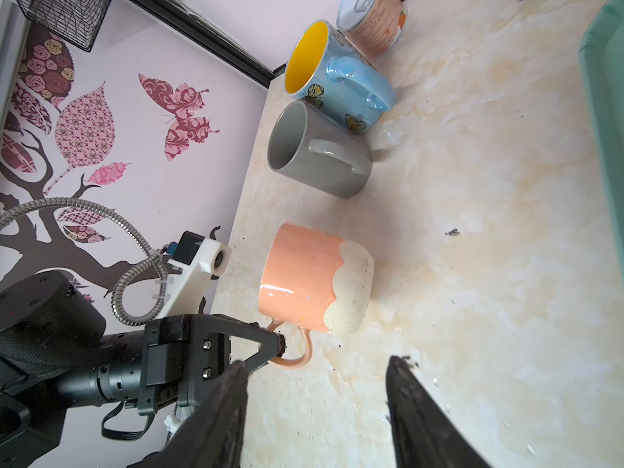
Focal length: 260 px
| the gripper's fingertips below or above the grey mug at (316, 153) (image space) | below |
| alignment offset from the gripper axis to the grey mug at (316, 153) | 0.5 cm to the right and 2.2 cm up |
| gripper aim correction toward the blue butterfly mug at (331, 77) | 2.2 cm to the right and 9.1 cm up |
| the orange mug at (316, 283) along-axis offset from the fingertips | 10.2 cm |
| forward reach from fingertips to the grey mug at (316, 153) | 22.4 cm |
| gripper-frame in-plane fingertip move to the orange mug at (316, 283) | 0.3 cm to the right and 4.5 cm down |
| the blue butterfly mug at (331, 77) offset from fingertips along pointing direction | 25.8 cm |
